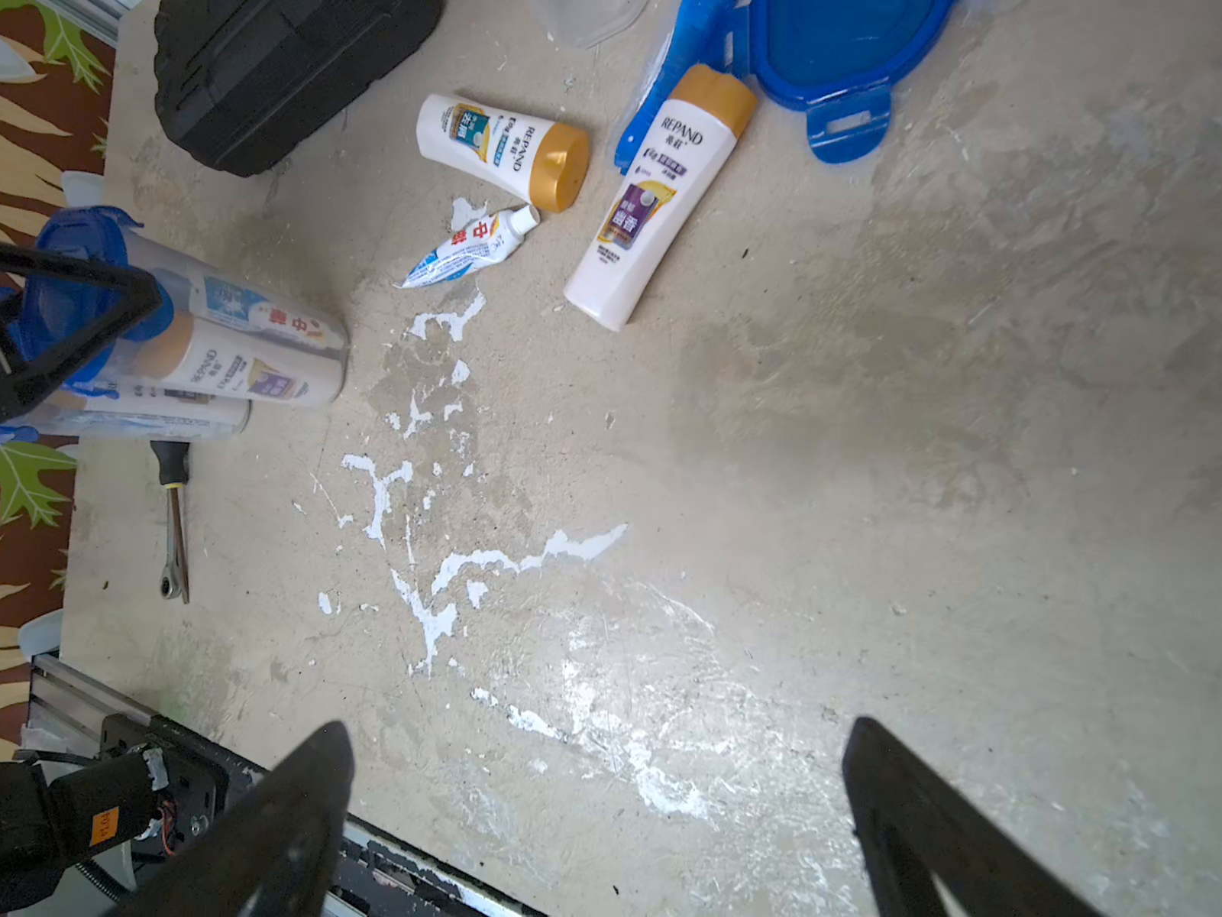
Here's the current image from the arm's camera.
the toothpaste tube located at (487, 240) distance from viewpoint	31.3cm
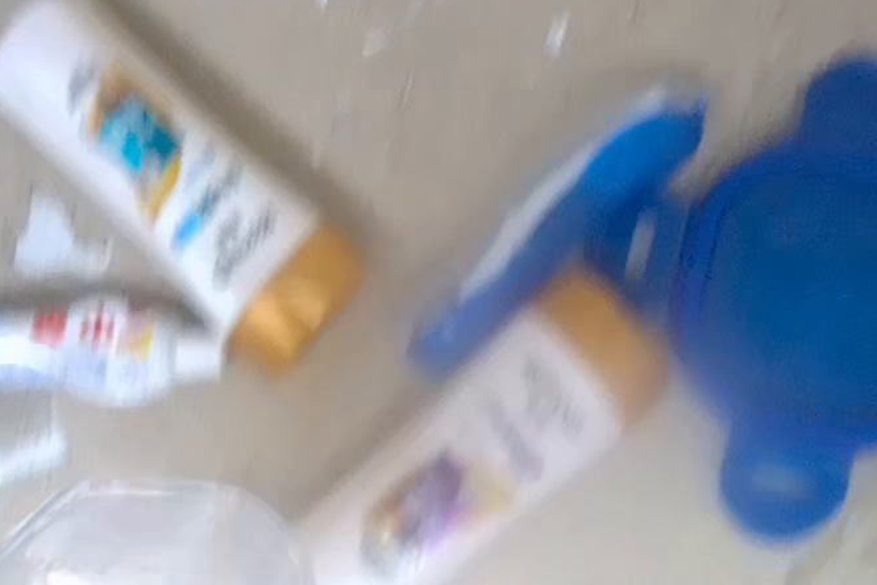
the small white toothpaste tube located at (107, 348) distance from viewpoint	26.2cm
